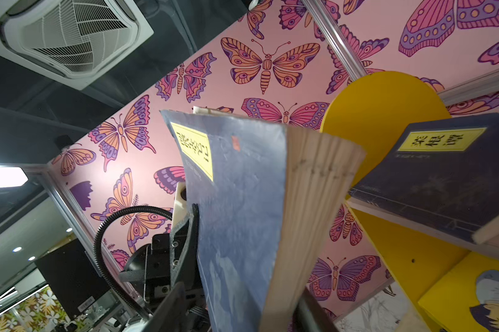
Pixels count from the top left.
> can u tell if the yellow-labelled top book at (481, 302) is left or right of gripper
Aligning the TCP with the yellow-labelled top book at (481, 302) requires a shift to the right.
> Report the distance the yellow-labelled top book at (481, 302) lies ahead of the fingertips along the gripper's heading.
In the pointing direction, the distance still to close between the jaws and the yellow-labelled top book at (481, 302) is 0.106 meters.
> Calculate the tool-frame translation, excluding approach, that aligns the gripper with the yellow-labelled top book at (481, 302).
To line the gripper up with the yellow-labelled top book at (481, 302) in its own frame, it should move 0.321 meters right and 0.174 meters down.
